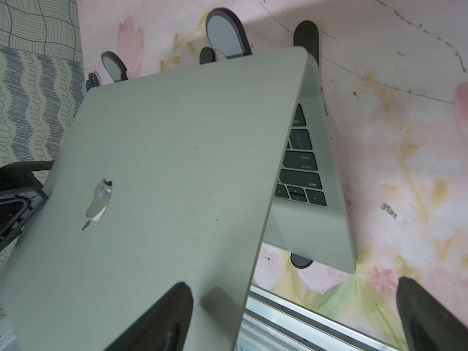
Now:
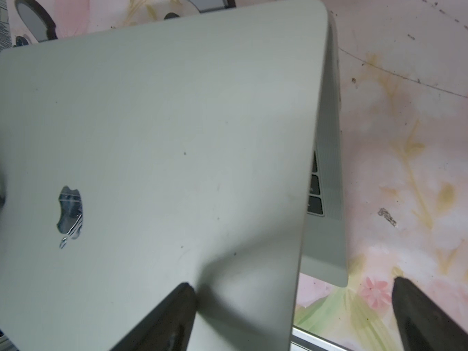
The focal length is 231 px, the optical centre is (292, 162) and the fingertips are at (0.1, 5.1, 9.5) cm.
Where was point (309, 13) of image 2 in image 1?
[294, 61]
